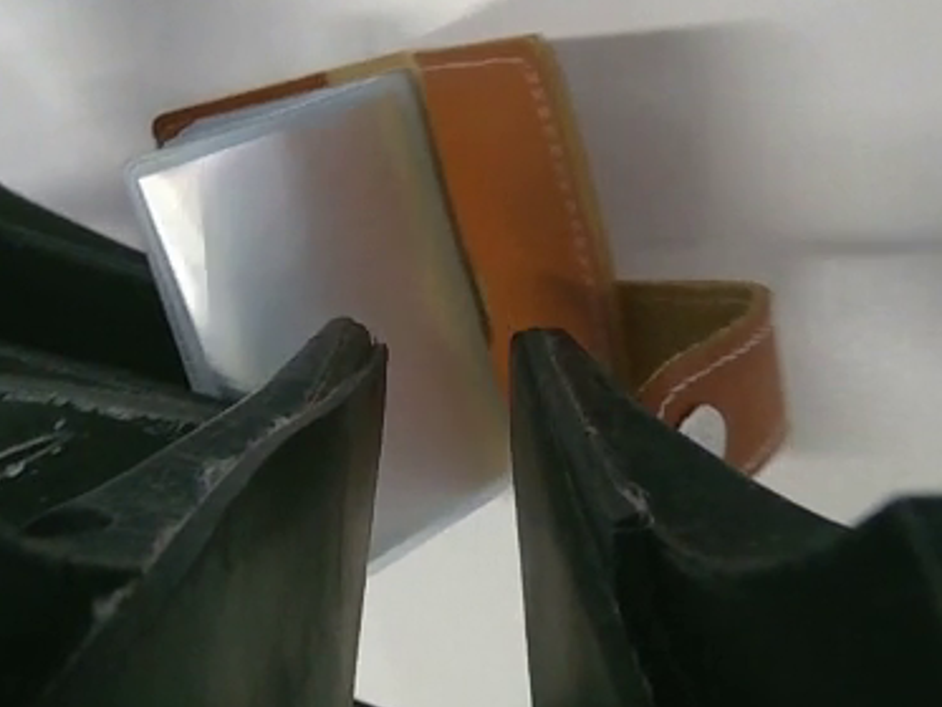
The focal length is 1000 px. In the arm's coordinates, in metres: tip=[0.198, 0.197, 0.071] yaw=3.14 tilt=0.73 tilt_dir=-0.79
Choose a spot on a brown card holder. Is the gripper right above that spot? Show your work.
Brown card holder: pixel (531, 228)
Where the gripper would land: (541, 275)
Error right in the picture ~ -0.003 m
Error up in the picture ~ 0.008 m
Picture right, in the arm's axes = (cos(yaw), sin(yaw)) = (cos(3.14), sin(3.14)) = (-1.000, 0.002)
Picture up, in the arm's axes = (-sin(yaw), cos(yaw)) = (-0.002, -1.000)
Move = error right * picture right + error up * picture up = -0.003 * (-1.000, 0.002) + 0.008 * (-0.002, -1.000) = (0.003, -0.008) m
New position = tip + move = (0.198, 0.197) + (0.003, -0.008) = (0.201, 0.189) m
Length of the move = sqrt(0.003**2 + (-0.008)**2) = 0.009 m
Lined up (within 0.02 m)? 0.009 < 0.02, so yes
